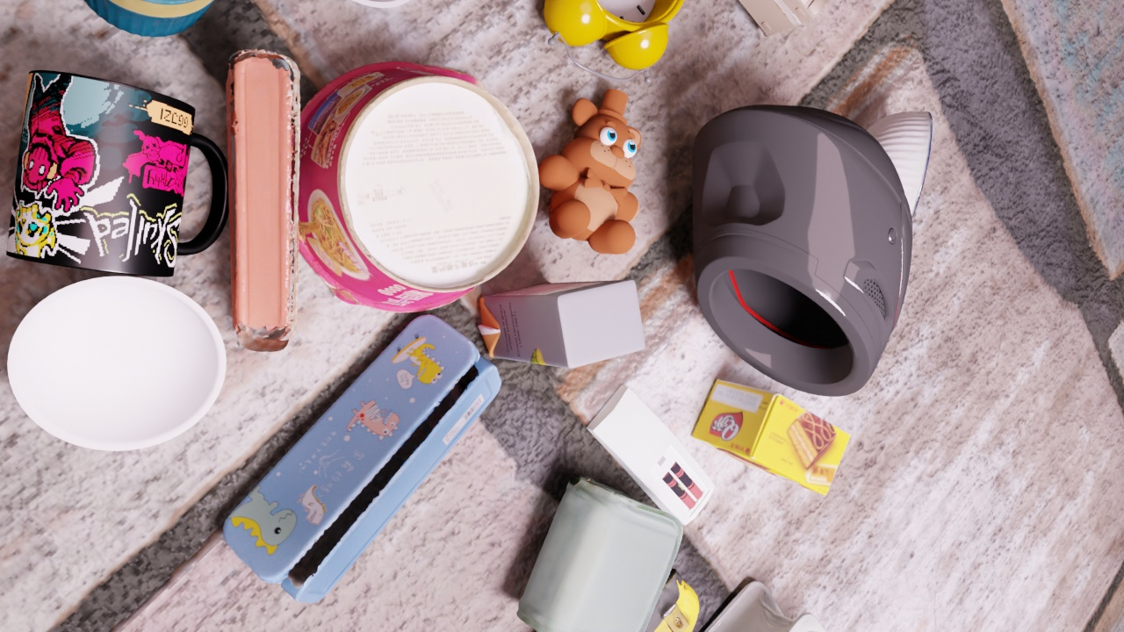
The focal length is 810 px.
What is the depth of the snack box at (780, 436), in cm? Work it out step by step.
Edges: (704, 402), (840, 462)
Physical span ≈ 13.4 cm
Span in the image = √((840 − 704)² + (462 − 402)²) = 149 px
Depth = focal length × physical span ÷ span in the image = 810 × 13.4 ÷ 149 = 72.8 cm
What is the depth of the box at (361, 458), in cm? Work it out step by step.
Edges: (468, 339), (259, 578)
Physical span ≈ 22.6 cm
Span in the image = √((468 − 259)² + (578 − 339)²) = 317 px
Depth = focal length × physical span ÷ span in the image = 810 × 22.6 ÷ 317 = 57.7 cm
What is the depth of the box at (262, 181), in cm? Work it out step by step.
Edges: (262, 49), (262, 351)
Physical span ≈ 19.0 cm
Span in the image = 351 − 49 = 302 px
Depth = focal length × physical span ÷ span in the image = 810 × 19.0 ÷ 302 = 51.0 cm
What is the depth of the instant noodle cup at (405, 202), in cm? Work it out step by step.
Edges: (416, 63), (416, 312)
Physical span ≈ 16.9 cm
Span in the image = 312 − 63 = 249 px
Depth = focal length × physical span ÷ span in the image = 810 × 16.9 ÷ 249 = 55.0 cm
